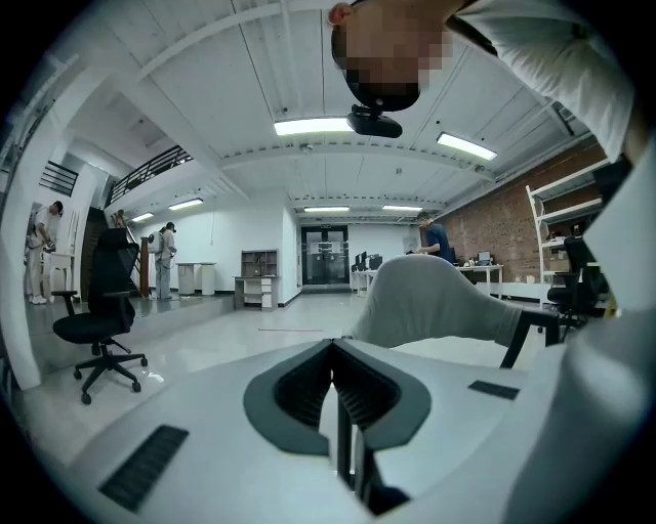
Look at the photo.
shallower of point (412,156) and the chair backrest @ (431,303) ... chair backrest @ (431,303)
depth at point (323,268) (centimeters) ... 476.1
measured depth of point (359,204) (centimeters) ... 427.1
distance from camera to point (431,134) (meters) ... 1.766
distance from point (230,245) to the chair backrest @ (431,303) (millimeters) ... 4042
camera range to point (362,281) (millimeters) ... 4642
